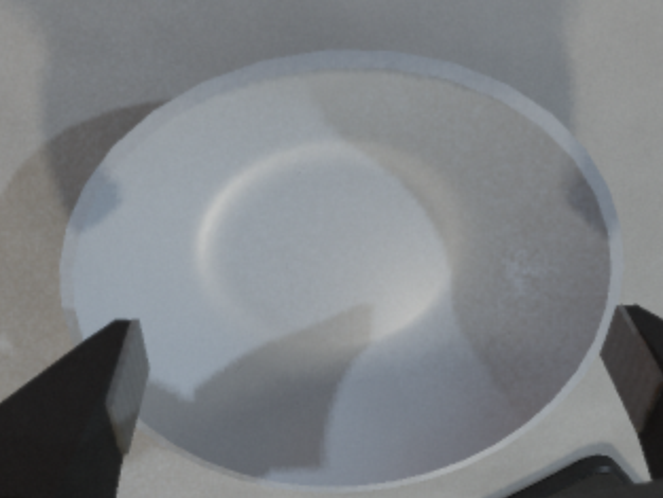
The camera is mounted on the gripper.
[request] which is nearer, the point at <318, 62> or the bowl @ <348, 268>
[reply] the point at <318, 62>
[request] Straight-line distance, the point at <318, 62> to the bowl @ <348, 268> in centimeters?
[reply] around 6.5 centimeters
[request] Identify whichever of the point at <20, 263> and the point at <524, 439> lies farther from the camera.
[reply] the point at <524, 439>
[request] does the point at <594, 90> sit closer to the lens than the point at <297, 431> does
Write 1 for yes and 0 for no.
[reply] 1
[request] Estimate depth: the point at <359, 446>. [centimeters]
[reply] around 17.3 centimeters
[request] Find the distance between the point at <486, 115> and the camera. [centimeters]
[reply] around 11.7 centimeters
